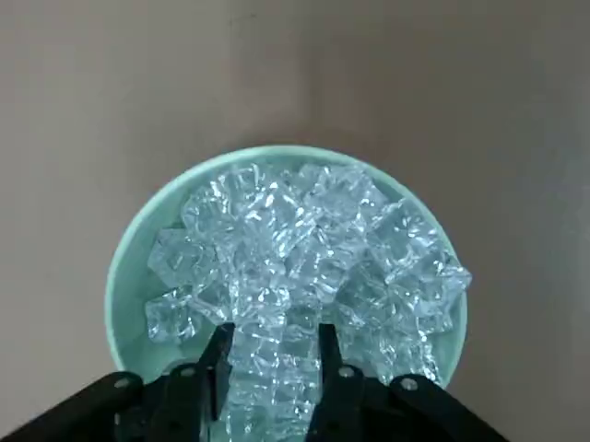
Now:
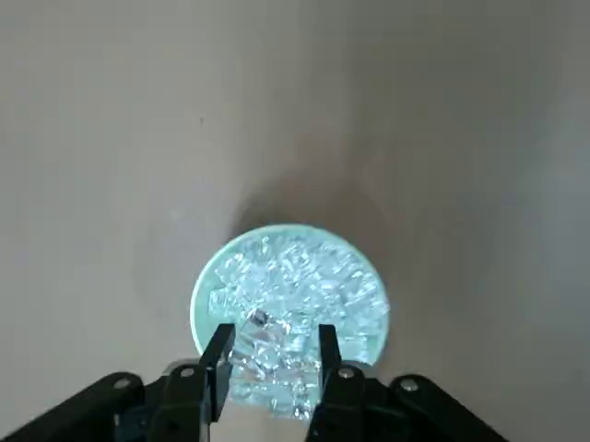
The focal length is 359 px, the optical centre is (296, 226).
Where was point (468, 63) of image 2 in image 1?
out of view
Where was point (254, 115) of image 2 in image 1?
out of view
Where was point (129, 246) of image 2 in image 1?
[19, 196]
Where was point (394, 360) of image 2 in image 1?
[457, 374]
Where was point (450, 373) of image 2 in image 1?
[544, 393]
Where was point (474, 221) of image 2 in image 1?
out of view
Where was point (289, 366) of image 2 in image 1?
moved
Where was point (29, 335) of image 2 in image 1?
out of view
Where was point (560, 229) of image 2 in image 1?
out of view
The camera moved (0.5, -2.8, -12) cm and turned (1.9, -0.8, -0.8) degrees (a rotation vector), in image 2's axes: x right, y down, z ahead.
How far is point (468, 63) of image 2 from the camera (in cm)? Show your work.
Same point in image 1: out of view, so can't triangulate
Estimated depth ~ 26.4 cm
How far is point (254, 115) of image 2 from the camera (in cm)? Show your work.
Same point in image 1: out of view, so can't triangulate
Estimated depth ~ 27.4 cm
